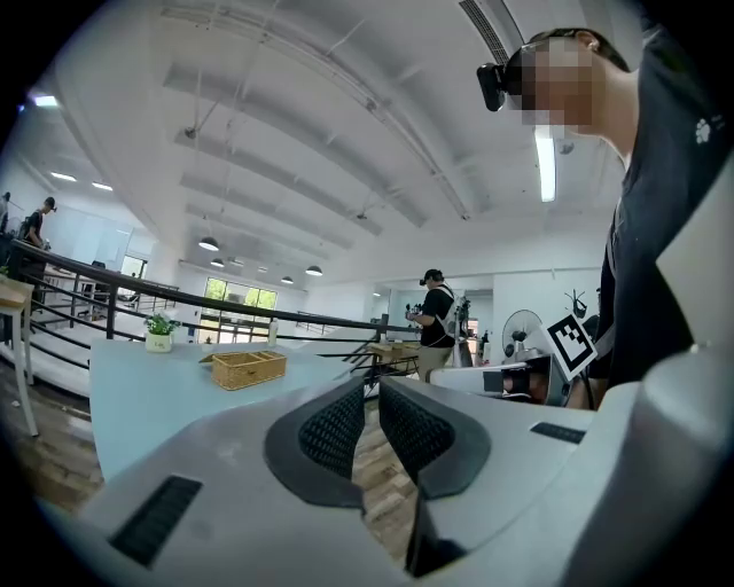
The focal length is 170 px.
**Depth of pixel column 453, row 251 from the viewer? Tell me briefly.**
Estimated at 352 centimeters.

**How far is pixel column 359, row 289 from me, looking through this camera? Tell me briefly.**
550 centimeters, roughly.

**camera to pixel column 401, row 414 distance pls
Tell me briefly.**
The depth is 9 centimeters.

**If you measured straight from pixel column 401, row 414 to pixel column 499, row 206 with a ruler, what would you get? Tell me briefly.**
Best guess: 414 centimeters.

**how far away is pixel column 499, row 206 from the camera in this shot
Tell me briefly.**
About 279 centimeters.

**Estimate how far from the lens pixel column 267, row 291 is. Tell me briefly.**
The camera is 613 centimeters from pixel column 267, row 291.

